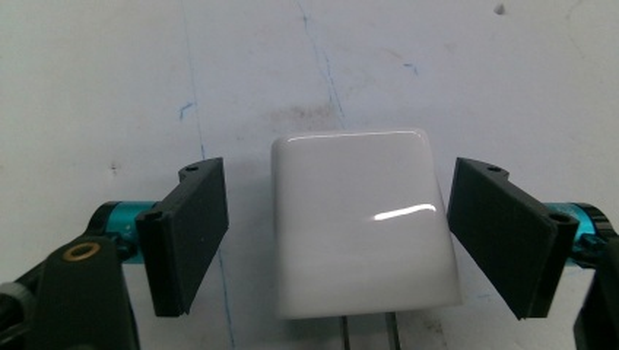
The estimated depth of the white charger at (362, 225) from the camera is 8 cm.
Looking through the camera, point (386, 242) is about 8 cm away.
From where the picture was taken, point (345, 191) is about 9 cm away.
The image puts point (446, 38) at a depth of 14 cm.
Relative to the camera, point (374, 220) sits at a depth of 8 cm.
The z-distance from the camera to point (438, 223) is 8 cm.
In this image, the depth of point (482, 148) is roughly 12 cm.
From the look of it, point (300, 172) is 9 cm from the camera.
